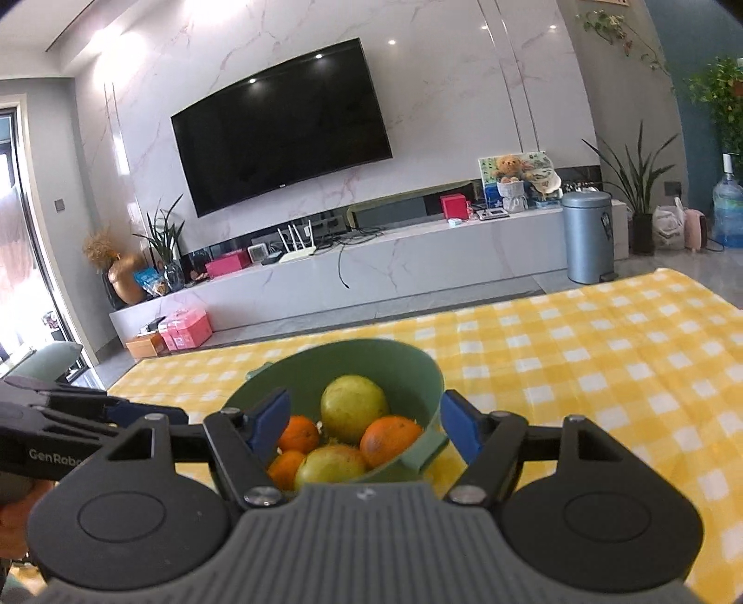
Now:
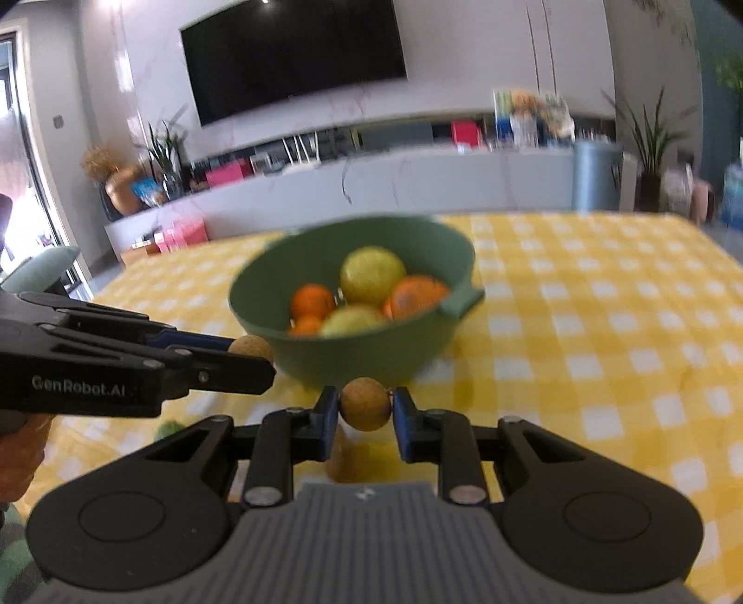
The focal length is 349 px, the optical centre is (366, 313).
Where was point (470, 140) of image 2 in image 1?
[460, 213]
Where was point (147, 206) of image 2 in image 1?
[150, 295]
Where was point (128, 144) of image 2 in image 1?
[128, 232]
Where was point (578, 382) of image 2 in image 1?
hidden
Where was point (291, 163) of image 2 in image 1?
[287, 251]
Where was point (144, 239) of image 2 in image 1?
[148, 329]
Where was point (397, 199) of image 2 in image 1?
[394, 281]
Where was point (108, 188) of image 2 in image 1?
[110, 276]
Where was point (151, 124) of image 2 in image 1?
[149, 214]
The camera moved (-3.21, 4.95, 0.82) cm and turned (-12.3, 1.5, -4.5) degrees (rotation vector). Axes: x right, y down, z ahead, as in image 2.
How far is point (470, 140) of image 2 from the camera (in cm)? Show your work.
Same point in image 1: (460, 213)
Lens distortion: too large to triangulate
Depth by eye ≈ 156.2 cm
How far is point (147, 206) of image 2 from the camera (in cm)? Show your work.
Same point in image 1: (150, 295)
Lens distortion: too large to triangulate
Depth by eye ≈ 195.1 cm
